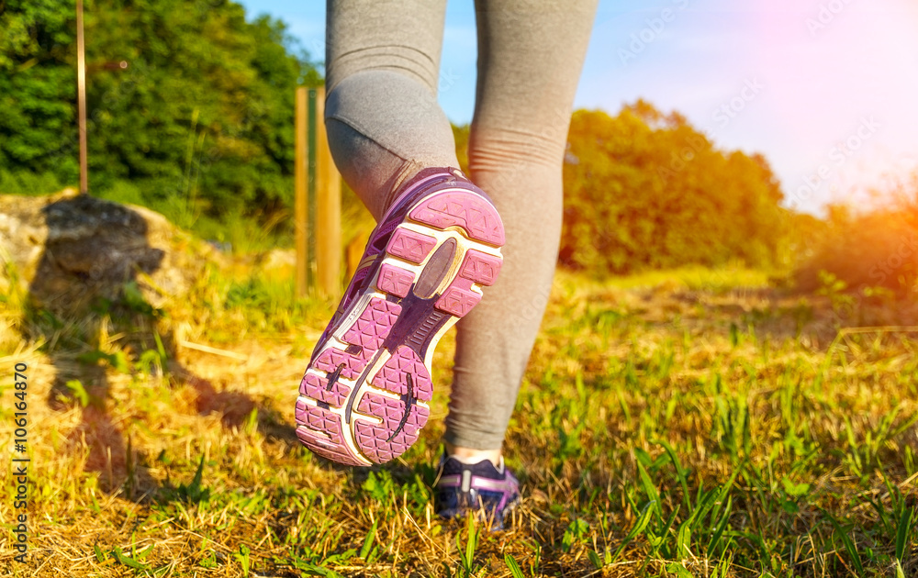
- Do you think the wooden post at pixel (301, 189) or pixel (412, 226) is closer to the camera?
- pixel (412, 226)
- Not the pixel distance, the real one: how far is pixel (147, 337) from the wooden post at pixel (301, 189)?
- about 119.6 cm
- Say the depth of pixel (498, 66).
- about 213.7 cm
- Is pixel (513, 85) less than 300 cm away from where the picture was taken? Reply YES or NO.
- YES
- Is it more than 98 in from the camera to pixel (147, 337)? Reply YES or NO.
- YES
